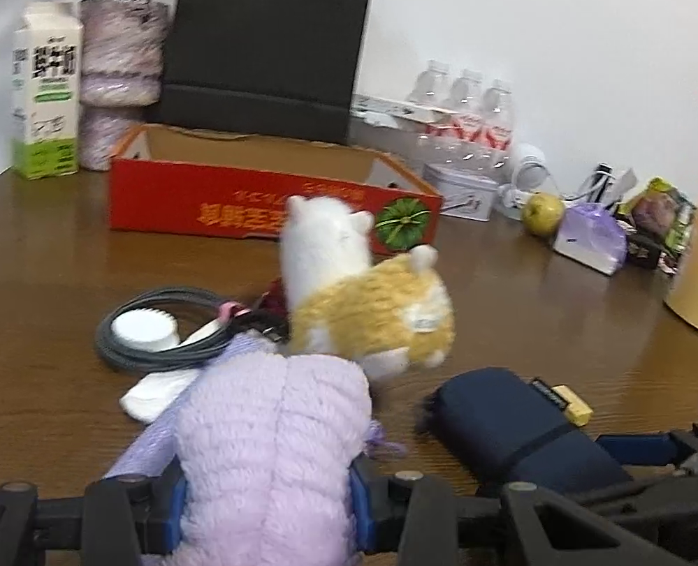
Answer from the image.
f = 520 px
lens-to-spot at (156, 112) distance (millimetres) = 641
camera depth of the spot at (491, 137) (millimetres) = 826
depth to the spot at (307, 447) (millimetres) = 119
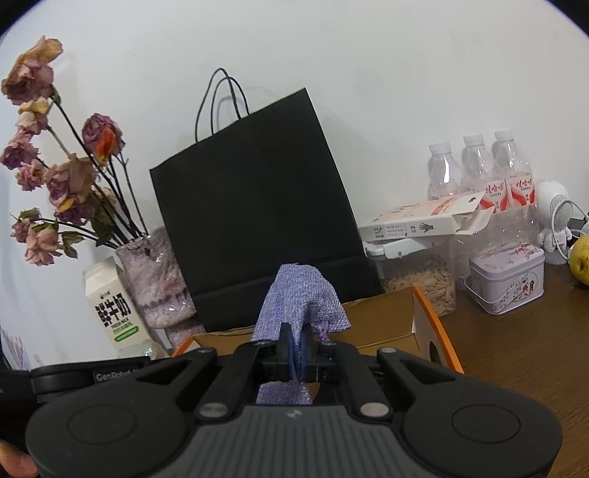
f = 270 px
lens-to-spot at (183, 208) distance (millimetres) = 342
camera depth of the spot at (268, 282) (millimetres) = 348
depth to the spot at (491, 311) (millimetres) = 282
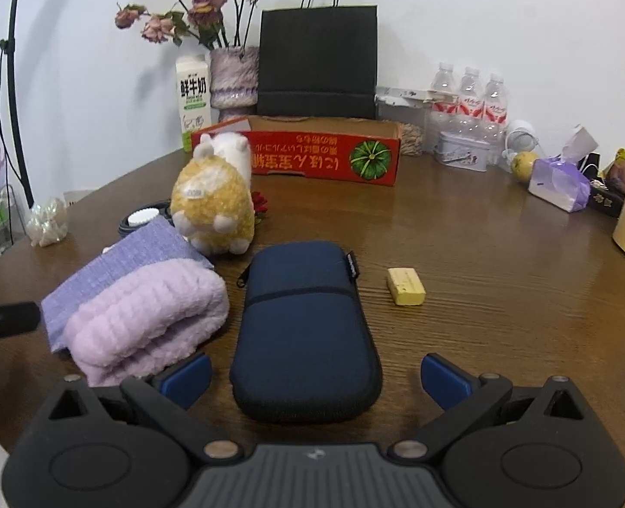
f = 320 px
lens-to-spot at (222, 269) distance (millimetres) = 257
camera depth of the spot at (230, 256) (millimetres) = 273
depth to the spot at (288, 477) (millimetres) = 45
